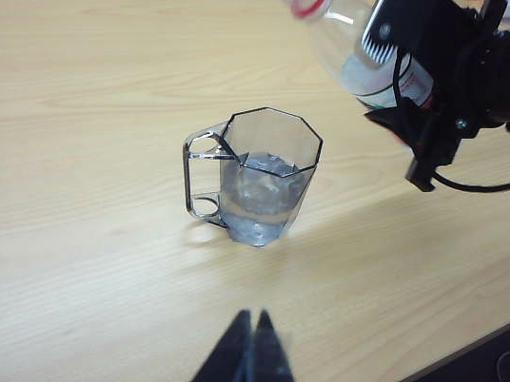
Is the bottle less than 0.1m from where the fingers end? Reply YES or NO.
=> NO.
